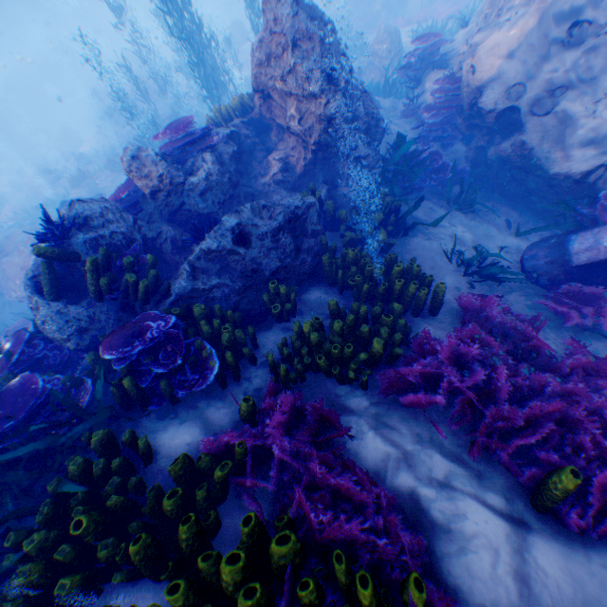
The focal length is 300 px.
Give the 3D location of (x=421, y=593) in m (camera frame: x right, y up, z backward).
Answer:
(0.72, -1.77, -1.86)

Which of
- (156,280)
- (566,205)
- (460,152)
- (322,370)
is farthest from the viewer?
(460,152)

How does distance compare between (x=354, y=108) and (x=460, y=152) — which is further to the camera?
(x=460, y=152)

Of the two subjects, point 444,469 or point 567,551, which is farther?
point 444,469

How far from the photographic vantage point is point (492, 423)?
3.21 m

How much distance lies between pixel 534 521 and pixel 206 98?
1613 centimetres

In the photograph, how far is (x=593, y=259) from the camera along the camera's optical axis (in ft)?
16.4

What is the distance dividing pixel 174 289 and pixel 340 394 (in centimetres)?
292

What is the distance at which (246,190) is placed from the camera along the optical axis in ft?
24.2

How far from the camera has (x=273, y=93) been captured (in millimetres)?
6777

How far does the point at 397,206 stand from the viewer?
676 cm

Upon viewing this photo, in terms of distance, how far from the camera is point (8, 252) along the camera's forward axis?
1126cm

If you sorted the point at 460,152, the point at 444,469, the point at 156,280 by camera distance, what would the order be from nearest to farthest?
1. the point at 444,469
2. the point at 156,280
3. the point at 460,152

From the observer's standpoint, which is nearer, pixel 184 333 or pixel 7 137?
pixel 184 333

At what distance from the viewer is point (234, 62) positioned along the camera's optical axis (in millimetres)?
18516

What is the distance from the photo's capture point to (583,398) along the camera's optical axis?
10.0 ft

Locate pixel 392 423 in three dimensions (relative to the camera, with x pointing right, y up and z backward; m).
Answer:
(1.05, -1.41, -3.58)

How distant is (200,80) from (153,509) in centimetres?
1527

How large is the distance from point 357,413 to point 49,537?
3074 millimetres

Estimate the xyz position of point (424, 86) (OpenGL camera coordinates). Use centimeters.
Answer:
(388, 695, -973)

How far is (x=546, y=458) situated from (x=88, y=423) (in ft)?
15.0

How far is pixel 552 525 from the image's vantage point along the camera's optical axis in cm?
258

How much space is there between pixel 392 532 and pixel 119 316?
4561mm
